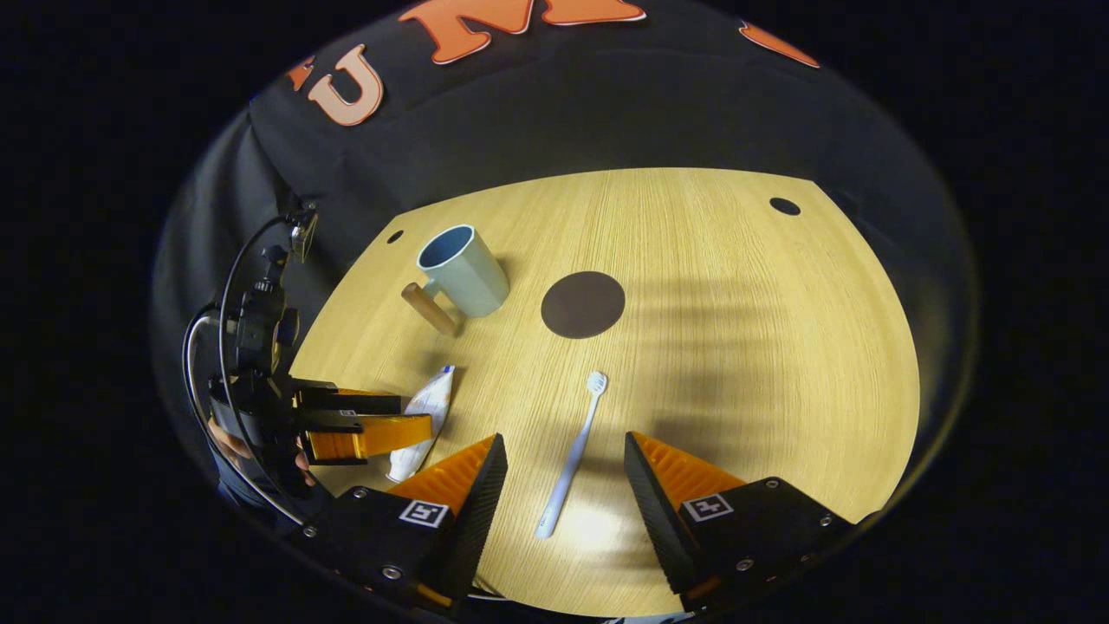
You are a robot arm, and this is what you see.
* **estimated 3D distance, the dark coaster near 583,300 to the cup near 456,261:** 130 mm
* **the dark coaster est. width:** 83 mm
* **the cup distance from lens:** 240 mm
